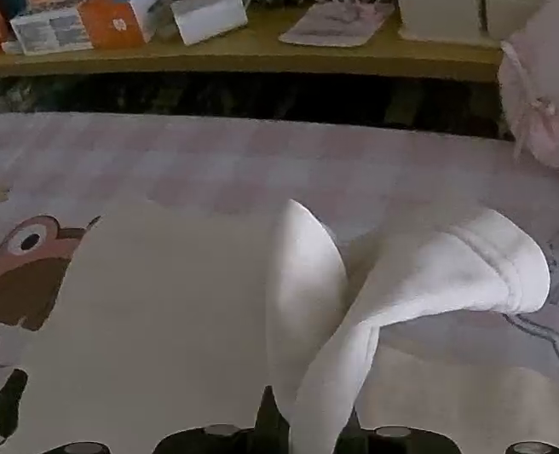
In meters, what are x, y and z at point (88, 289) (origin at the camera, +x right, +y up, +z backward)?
(-0.102, -0.032, -0.329)

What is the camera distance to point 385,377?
260mm

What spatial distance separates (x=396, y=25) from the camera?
0.396 m

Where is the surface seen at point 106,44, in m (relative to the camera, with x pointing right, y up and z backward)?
(-0.140, 0.147, -0.489)

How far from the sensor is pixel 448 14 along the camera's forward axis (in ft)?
1.165

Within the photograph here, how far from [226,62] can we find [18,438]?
0.280 meters

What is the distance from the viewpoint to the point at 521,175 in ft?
1.069

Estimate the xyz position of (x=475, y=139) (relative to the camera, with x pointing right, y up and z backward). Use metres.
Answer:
(0.113, 0.052, -0.357)

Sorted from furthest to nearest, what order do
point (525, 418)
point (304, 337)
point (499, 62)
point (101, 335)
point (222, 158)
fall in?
1. point (222, 158)
2. point (499, 62)
3. point (101, 335)
4. point (525, 418)
5. point (304, 337)

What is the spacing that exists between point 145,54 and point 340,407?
410mm

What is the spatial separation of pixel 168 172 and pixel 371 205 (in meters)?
0.141

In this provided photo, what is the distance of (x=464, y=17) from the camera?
35.1 centimetres

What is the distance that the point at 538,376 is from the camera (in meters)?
0.240

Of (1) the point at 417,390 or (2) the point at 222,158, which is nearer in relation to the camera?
(1) the point at 417,390

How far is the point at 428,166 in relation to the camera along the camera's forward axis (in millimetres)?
349

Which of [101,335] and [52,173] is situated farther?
[52,173]

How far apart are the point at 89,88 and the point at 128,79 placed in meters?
0.053

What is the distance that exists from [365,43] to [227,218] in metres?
0.143

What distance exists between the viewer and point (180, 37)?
46.5cm

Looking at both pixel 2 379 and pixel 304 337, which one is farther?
pixel 2 379

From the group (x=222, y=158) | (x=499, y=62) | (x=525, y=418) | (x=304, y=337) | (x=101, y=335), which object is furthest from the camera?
(x=222, y=158)

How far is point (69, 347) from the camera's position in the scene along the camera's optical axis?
30.1 centimetres

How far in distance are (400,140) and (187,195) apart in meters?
0.131
